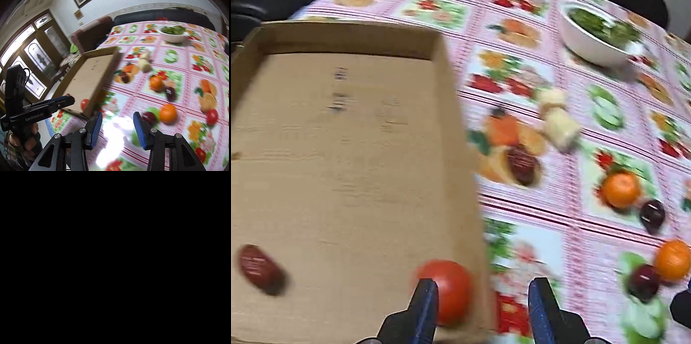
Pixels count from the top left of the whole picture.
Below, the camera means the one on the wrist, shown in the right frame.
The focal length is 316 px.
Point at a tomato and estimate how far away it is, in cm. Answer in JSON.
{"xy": [449, 290], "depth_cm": 15.8}
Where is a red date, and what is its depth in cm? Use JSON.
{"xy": [262, 270], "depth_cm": 14.1}
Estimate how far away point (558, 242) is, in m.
0.231
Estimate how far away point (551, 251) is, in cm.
22.5
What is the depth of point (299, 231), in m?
0.175
